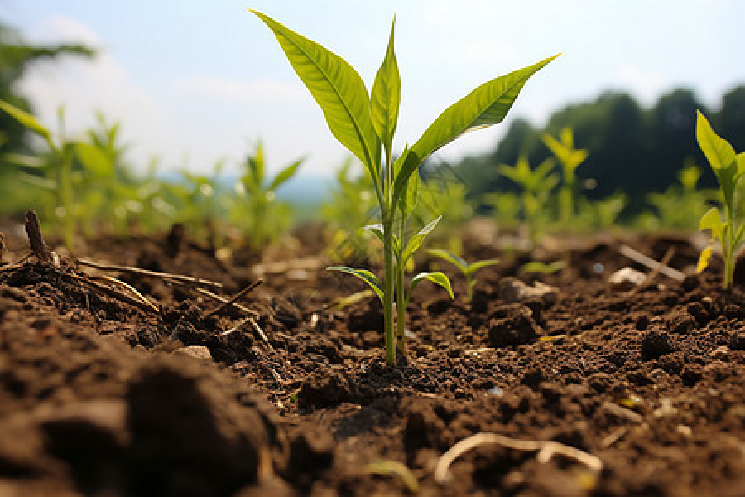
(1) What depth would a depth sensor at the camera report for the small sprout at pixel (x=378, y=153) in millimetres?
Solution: 275
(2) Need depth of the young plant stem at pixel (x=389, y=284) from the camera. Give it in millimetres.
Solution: 265
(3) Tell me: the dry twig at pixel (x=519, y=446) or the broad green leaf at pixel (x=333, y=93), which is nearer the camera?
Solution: dry twig
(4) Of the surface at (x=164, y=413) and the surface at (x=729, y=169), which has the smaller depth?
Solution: surface at (x=164, y=413)
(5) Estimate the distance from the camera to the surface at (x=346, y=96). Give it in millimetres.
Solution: 259
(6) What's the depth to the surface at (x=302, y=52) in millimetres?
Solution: 251
